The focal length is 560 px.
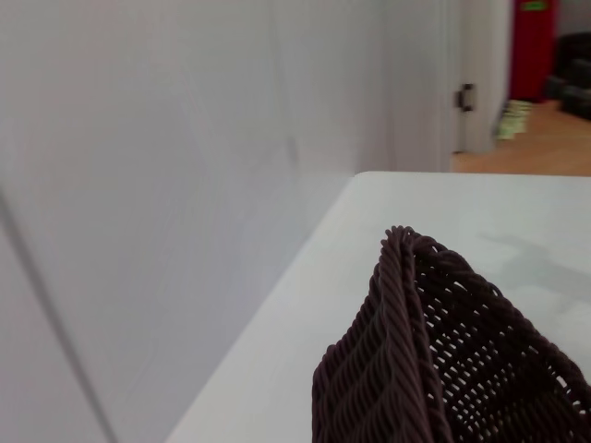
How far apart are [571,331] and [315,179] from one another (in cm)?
38.2

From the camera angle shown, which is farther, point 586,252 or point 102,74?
point 586,252

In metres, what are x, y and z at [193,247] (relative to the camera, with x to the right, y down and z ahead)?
(-0.096, 0.024, 0.561)

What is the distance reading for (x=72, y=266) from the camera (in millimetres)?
426

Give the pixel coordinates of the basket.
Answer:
(434,370)

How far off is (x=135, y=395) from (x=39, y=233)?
0.618ft

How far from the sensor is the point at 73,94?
1.336 ft

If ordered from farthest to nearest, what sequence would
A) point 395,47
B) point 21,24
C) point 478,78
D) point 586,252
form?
point 478,78 > point 395,47 > point 586,252 > point 21,24

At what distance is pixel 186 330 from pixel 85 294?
0.149 m

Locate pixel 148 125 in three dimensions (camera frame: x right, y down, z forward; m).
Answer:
(-0.120, -0.083, 0.480)

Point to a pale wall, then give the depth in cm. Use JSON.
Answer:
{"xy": [139, 185], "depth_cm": 48.1}

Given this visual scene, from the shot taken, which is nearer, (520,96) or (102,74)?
(102,74)

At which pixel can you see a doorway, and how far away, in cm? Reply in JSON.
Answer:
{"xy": [531, 55], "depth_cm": 259.9}

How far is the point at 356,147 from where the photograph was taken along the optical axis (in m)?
0.940

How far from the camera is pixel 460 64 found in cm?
231.5

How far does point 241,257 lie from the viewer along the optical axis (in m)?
0.648

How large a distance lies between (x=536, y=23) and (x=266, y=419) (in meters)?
2.502

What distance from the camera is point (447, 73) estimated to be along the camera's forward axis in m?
1.440

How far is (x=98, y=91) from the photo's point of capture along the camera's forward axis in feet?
1.402

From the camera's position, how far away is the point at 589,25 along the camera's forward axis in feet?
8.550
